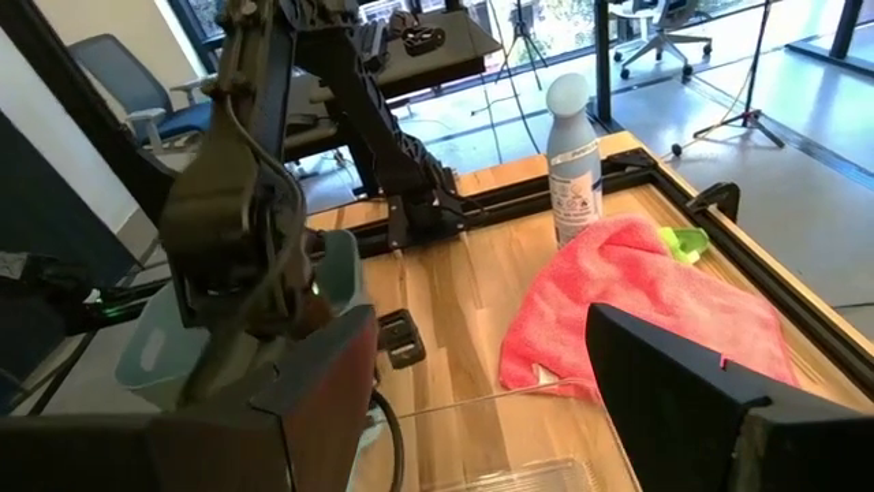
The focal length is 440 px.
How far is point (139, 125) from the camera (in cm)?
288.1
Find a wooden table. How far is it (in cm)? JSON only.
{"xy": [452, 295], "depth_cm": 61.3}
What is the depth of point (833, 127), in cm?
217.9
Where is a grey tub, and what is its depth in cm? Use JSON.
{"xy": [164, 340], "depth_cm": 52.7}
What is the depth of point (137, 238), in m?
3.044
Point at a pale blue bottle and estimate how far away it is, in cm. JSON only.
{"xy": [575, 163], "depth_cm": 48.7}
